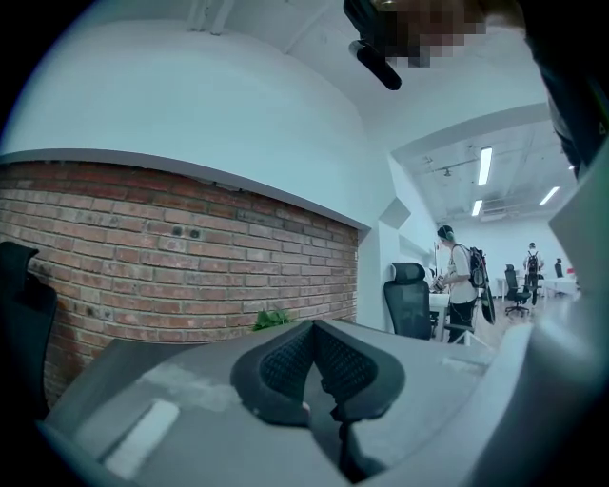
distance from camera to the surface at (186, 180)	46 cm
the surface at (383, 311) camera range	88 cm
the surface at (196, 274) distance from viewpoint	47 cm
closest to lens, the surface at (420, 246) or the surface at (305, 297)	The surface at (305, 297)
